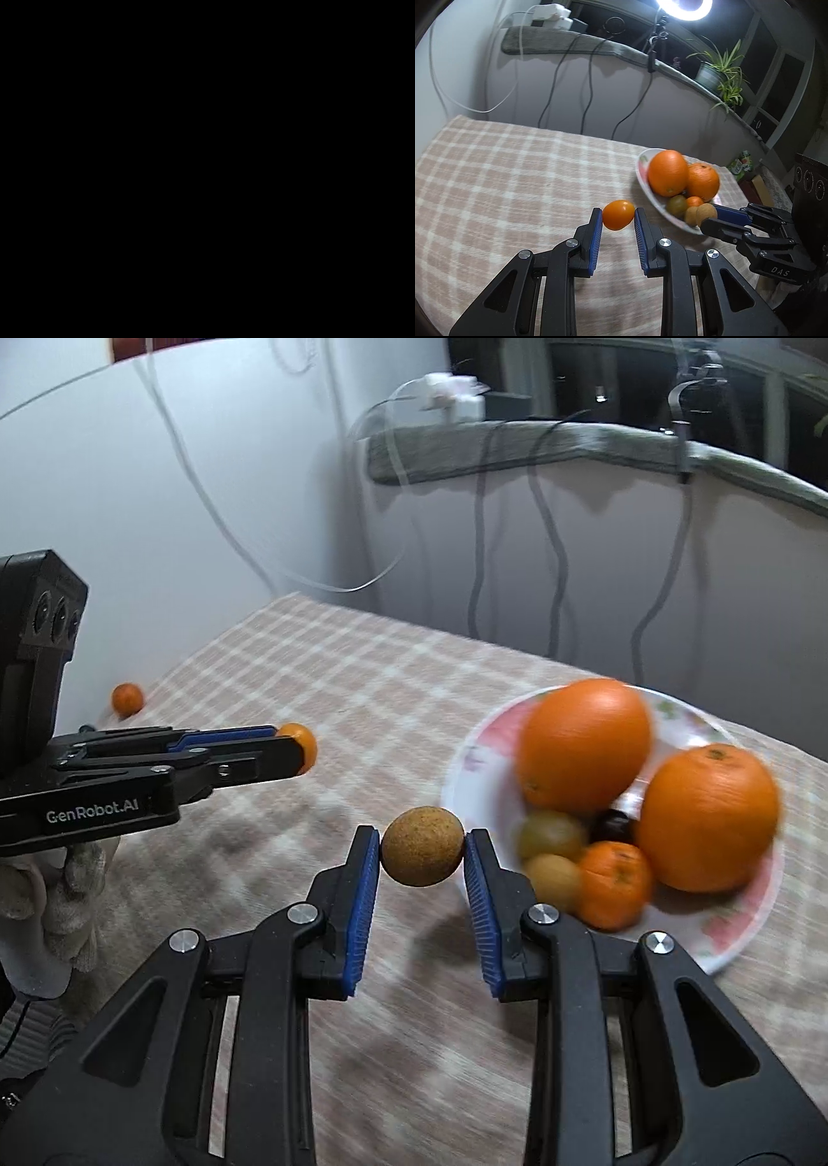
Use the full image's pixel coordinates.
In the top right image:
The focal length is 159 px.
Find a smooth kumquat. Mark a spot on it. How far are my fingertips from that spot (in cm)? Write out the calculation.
Where the fingertips would meet: at (618, 213), depth ≈ 13.1 cm
Smooth kumquat: at (618, 215), depth ≈ 11.7 cm
Ahead = object depth - fingertip depth = 11.7 - 13.1 = -1.4 cm
Right of the fingertips ≈ 0.0 cm
Down from the fingertips ≈ -0.2 cm
Distance = √(ahead² + right² + down²) = √((-1.4)² + 0.0² + (-0.2)²) = 1.4 cm
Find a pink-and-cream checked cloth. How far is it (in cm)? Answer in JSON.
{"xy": [492, 181], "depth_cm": 15.3}
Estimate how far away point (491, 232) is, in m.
0.114
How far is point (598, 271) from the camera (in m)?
0.136
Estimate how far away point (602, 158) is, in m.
0.267
